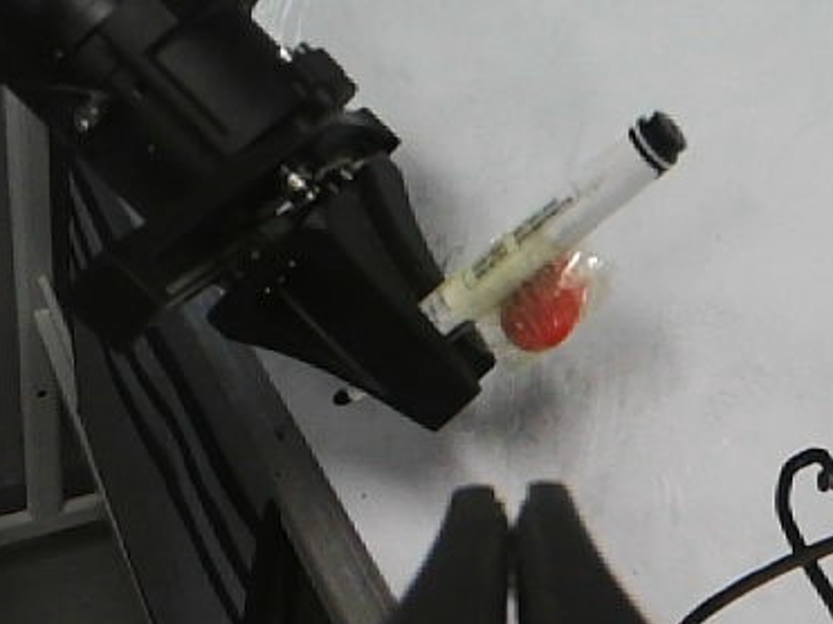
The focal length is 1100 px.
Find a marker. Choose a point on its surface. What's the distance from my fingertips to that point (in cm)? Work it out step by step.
Where the fingertips would meet: at (522, 562), depth ≈ 11.7 cm
Marker: at (654, 142), depth ≈ 28.5 cm
Forward = object depth − fingertip depth = 28.5 − 11.7 = 16.8 cm
Right of the fingertips ≈ 3.5 cm
Down from the fingertips ≈ -6.3 cm
Straight-line distance = √(forward² + right² + down²) = √(16.8² + 3.5² + (-6.3)²) = 18.3 cm
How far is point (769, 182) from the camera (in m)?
0.353
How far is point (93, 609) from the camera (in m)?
1.253
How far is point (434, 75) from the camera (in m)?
0.463
